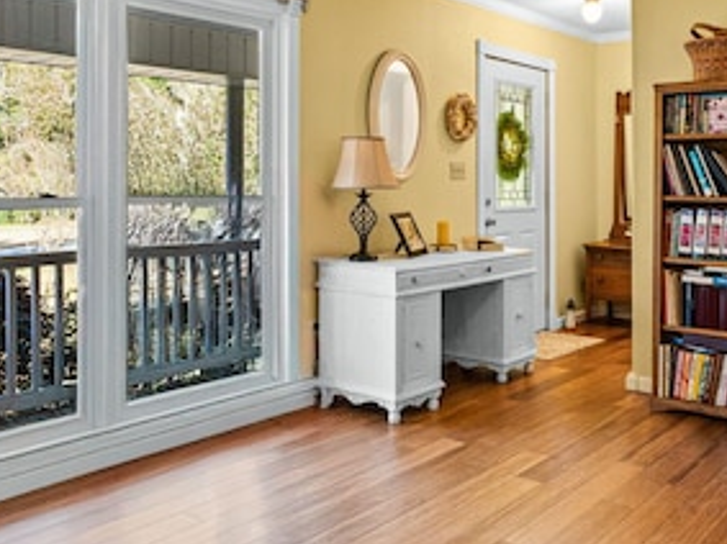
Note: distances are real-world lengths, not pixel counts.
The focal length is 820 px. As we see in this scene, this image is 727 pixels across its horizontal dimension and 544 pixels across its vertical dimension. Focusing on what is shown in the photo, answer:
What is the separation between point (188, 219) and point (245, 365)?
807mm

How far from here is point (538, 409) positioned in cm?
428

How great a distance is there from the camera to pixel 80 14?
3.36 meters

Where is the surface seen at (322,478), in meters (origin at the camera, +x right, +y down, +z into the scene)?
(-0.15, 0.80, 3.39)

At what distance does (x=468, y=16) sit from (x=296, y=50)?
1.61 meters

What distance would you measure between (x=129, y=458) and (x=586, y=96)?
14.9ft

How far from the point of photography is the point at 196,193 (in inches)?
154

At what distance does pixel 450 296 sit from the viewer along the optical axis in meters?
5.14

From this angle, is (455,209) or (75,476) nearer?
(75,476)

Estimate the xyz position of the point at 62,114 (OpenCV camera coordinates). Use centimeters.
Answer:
(-122, -65, 337)

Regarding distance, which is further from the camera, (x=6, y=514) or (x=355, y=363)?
(x=355, y=363)

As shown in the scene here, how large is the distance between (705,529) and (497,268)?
2.14 metres

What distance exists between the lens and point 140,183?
12.0ft

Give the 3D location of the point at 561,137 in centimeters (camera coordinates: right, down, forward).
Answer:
(153, -105, 616)

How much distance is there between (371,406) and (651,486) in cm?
157

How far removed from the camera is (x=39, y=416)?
3488 mm

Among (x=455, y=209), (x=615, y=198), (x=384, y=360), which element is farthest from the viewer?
(x=615, y=198)

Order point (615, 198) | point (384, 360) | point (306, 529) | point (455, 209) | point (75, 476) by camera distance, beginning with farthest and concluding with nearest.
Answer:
point (615, 198) > point (455, 209) > point (384, 360) > point (75, 476) > point (306, 529)

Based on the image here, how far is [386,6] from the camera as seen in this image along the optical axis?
4.62m

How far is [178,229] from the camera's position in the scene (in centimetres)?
388

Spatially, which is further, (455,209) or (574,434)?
(455,209)

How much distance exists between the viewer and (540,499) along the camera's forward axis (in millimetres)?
3135

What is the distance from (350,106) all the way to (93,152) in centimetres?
153
